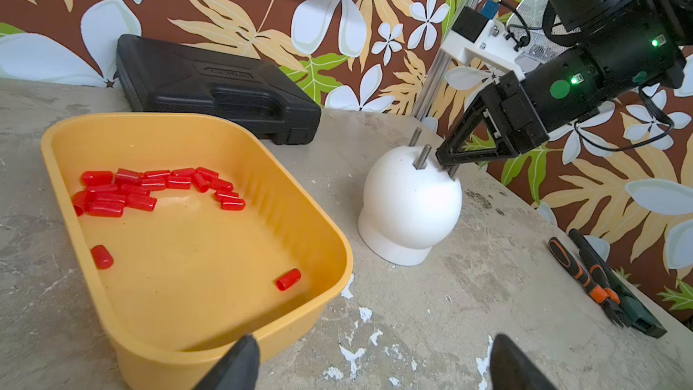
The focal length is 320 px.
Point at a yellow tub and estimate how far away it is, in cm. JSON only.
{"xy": [188, 291], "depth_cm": 25.0}
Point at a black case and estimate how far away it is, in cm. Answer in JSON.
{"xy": [173, 76], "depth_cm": 39.1}
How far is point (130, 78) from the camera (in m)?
0.378
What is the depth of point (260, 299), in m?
0.269
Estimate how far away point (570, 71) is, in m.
0.278
